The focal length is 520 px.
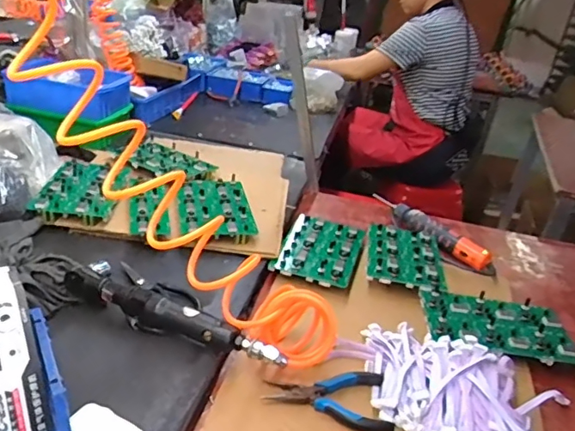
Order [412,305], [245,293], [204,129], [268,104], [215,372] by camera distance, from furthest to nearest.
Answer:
[268,104] → [204,129] → [412,305] → [245,293] → [215,372]

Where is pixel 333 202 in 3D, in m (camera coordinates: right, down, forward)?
(0.102, -0.029, 1.170)

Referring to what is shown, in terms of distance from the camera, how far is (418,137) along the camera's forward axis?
2.31 metres

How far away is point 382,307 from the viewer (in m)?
0.82

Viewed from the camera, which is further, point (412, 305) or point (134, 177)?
point (134, 177)

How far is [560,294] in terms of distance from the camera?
1.02 metres

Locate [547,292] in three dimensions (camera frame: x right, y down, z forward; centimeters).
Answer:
(49.8, 14.8, 100.7)

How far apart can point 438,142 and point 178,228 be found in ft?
5.66

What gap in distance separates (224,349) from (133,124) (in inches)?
11.34

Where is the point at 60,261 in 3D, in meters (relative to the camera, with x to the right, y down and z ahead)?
(-0.315, 0.064, 0.707)

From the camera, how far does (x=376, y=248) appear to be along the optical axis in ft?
3.14

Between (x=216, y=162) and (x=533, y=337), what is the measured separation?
712mm

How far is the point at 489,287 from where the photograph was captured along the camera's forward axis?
97.5cm

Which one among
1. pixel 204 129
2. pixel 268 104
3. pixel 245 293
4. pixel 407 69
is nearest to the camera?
pixel 245 293

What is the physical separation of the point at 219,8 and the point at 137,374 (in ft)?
8.11

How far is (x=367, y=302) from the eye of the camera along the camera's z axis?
830 millimetres

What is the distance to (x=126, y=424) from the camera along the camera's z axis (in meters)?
0.52

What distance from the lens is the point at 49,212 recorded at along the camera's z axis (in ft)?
2.77

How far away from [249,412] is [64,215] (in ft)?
1.57

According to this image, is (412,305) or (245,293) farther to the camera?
(412,305)

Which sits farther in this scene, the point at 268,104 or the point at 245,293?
the point at 268,104

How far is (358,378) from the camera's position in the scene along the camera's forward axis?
657mm

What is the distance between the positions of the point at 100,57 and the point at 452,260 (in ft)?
3.45
